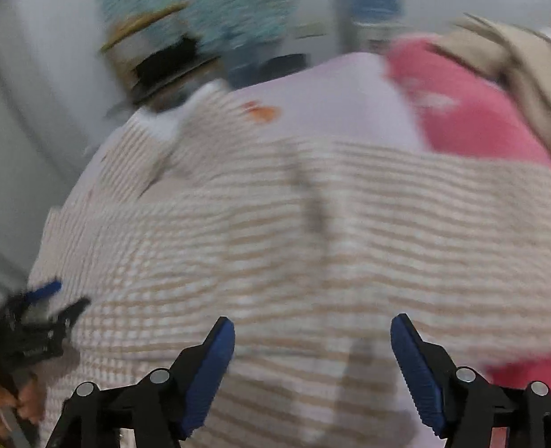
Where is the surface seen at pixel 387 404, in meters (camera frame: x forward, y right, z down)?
(0.090, 0.045, 0.075)

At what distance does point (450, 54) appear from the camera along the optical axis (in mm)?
240

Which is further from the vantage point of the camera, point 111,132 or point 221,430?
point 111,132

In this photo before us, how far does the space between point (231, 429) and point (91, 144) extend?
5.230 feet

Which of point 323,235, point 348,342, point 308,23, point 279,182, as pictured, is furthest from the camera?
point 308,23

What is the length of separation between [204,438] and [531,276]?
200 millimetres

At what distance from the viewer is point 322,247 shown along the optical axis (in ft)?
0.490

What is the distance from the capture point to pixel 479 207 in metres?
0.130

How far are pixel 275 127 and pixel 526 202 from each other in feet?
0.757

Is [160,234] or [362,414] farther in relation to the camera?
[160,234]

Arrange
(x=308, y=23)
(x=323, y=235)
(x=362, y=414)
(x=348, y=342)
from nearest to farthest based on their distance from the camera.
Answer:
(x=362, y=414) < (x=348, y=342) < (x=323, y=235) < (x=308, y=23)

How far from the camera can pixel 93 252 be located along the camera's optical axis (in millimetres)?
219

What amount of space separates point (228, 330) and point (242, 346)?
0.115 ft

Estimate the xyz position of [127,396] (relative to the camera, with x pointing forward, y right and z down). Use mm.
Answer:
(64, -49, 51)

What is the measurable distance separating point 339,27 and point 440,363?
1656 mm

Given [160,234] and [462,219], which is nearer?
[462,219]

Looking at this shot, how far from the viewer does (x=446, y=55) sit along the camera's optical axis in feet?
0.802

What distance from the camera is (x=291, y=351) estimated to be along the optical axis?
123mm

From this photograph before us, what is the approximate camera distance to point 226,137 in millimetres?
256

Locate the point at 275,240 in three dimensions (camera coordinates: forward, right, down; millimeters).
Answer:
(167, 0, 10)

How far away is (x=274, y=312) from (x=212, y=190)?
116 millimetres

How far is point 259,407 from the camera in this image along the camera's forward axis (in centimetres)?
11.1

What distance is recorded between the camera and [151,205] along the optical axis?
0.762 feet
